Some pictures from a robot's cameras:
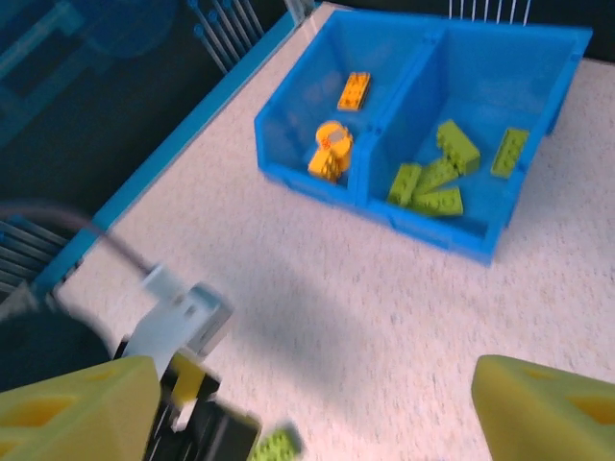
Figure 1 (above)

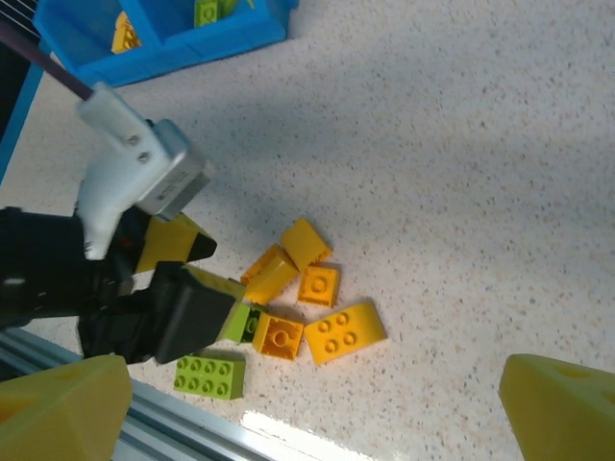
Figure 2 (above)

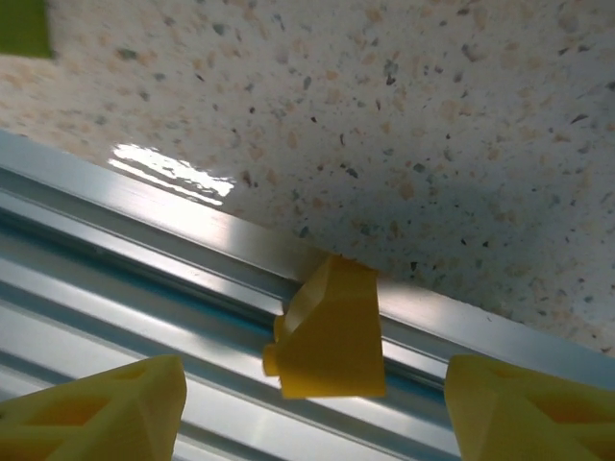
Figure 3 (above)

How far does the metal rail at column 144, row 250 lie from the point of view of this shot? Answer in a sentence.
The depth of the metal rail at column 144, row 250 is 12.1 cm.

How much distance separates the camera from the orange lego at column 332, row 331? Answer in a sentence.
In this image, the depth of the orange lego at column 332, row 331 is roughly 9.7 cm.

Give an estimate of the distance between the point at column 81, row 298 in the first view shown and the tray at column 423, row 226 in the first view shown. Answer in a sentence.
The vector from the point at column 81, row 298 in the first view shown to the tray at column 423, row 226 in the first view shown has a length of 52.0 cm.

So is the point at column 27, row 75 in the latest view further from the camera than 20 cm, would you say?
no

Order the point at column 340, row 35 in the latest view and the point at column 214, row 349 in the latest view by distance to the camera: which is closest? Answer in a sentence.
Depth-wise, of the point at column 340, row 35 in the latest view and the point at column 214, row 349 in the latest view, the nearer is the point at column 340, row 35 in the latest view.

